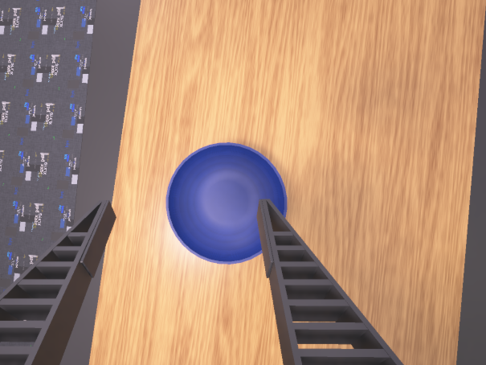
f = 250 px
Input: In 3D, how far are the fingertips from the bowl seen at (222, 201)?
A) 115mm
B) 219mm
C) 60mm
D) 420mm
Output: B) 219mm
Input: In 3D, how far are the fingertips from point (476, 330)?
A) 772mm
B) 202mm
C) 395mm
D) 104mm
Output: C) 395mm
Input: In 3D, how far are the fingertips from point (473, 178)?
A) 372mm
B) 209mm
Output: A) 372mm
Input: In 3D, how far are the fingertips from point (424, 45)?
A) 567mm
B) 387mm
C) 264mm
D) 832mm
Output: B) 387mm
